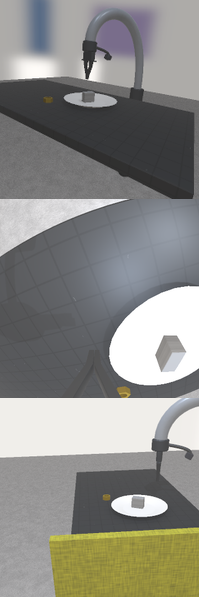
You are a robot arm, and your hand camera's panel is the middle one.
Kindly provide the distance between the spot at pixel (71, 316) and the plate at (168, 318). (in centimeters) 15.0 cm
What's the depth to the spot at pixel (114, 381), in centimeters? 29.6 cm
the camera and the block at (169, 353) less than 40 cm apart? yes
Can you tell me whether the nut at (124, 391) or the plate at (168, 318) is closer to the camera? the plate
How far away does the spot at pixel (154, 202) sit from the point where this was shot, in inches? 5.9 in
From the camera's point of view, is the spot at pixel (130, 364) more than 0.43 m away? no
